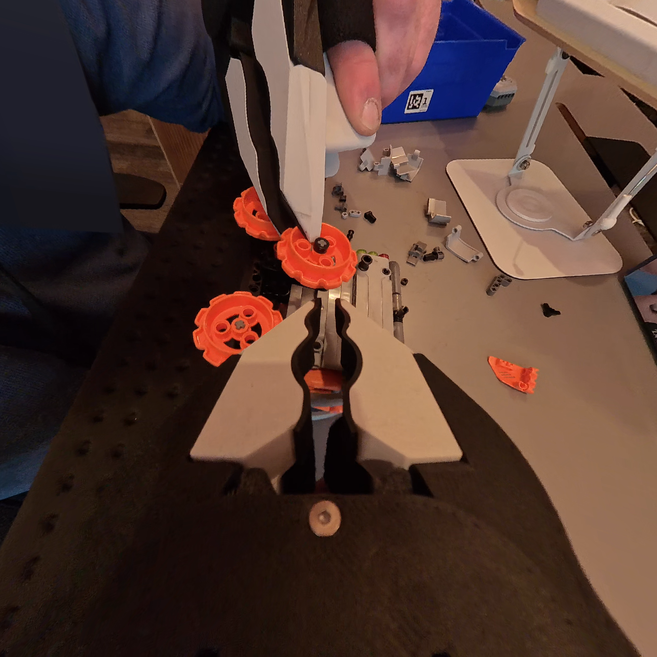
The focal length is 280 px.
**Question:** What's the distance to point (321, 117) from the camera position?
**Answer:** 11.6 cm.

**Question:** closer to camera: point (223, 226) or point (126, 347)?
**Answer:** Point (126, 347).

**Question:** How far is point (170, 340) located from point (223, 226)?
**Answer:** 13.9 cm.

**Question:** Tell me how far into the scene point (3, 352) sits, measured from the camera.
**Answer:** 19.8 cm.

